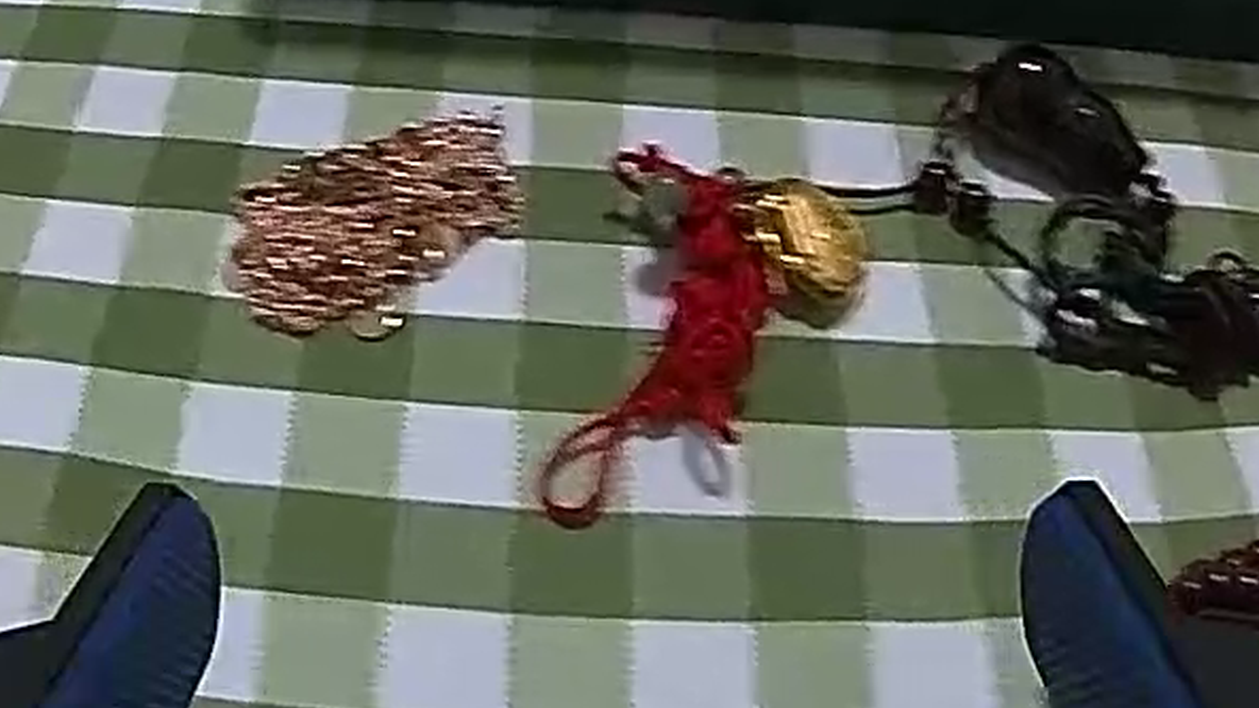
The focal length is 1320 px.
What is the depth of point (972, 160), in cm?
20.6
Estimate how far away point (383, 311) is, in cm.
17.6
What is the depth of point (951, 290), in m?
0.188
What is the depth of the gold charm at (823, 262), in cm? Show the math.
Physical size ≈ 2.1 cm
Endpoints: (779, 181), (847, 306)
Size in the image = √((847 − 779)² + (306 − 181)²) = 142 px
Distance from the camera = focal length × physical size ÷ size in the image = 1320 × 2.1 ÷ 142 = 19.5 cm
